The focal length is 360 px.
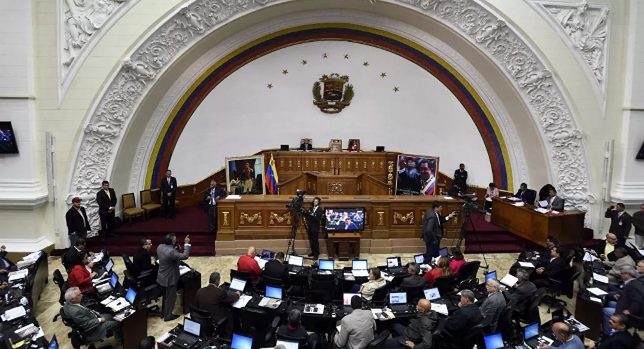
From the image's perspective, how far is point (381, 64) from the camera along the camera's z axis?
44.7 feet

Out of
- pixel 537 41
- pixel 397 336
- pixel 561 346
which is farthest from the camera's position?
pixel 537 41

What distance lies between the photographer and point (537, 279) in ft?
21.0

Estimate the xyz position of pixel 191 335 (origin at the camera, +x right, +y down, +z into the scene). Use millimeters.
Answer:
(-1536, 1890, 4266)

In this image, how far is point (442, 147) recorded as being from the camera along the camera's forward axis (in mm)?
13555

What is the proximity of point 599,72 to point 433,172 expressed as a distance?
4.98m

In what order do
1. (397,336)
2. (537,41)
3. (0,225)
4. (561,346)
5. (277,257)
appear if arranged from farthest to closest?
(537,41)
(0,225)
(277,257)
(397,336)
(561,346)

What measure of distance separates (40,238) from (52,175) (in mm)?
1473

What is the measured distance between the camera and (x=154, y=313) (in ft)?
19.2

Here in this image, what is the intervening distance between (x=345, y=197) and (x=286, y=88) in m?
6.54

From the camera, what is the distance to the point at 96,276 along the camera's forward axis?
5773 mm

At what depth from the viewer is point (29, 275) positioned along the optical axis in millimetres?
5734

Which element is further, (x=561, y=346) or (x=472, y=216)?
(x=472, y=216)

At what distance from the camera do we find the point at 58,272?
5516 mm

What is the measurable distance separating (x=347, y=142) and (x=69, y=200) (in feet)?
30.2

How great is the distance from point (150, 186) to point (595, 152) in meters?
12.8

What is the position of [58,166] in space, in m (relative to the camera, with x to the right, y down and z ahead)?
(-6.24, -0.18, 8.59)

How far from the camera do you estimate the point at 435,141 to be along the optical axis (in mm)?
13648

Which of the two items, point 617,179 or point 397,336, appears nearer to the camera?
point 397,336

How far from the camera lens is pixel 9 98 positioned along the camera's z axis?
8078 millimetres

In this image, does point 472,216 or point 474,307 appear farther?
point 472,216

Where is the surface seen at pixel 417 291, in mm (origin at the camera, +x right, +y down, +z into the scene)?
(1378, 1699, 5266)

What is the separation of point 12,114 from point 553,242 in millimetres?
11481
